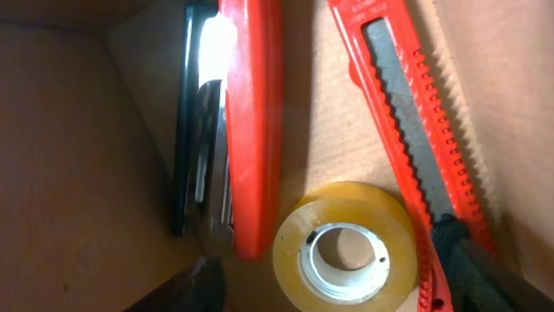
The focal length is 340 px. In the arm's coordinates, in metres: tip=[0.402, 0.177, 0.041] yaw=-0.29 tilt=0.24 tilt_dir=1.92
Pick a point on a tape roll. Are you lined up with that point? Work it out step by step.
Tape roll: at (343, 297)
Where the gripper would land: (341, 226)
Offset right in the image ≈ 0.002 m
Offset up in the image ≈ -0.031 m
Image right, in the arm's axes = (cos(yaw), sin(yaw)) = (cos(-0.29), sin(-0.29)) = (0.958, -0.286)
Image up, in the arm's axes = (-sin(yaw), cos(yaw)) = (0.286, 0.958)
Move = offset right · image right + offset up · image up = 0.002 · (0.958, -0.286) + (-0.031) · (0.286, 0.958) = (-0.007, -0.030) m
Target = tip + move = (0.402, 0.177) + (-0.007, -0.030) = (0.395, 0.147) m
Length of the move = √((-0.007)² + (-0.030)²) = 0.031 m
Lined up (within 0.02 m)? 0.031 ≥ 0.02, so no
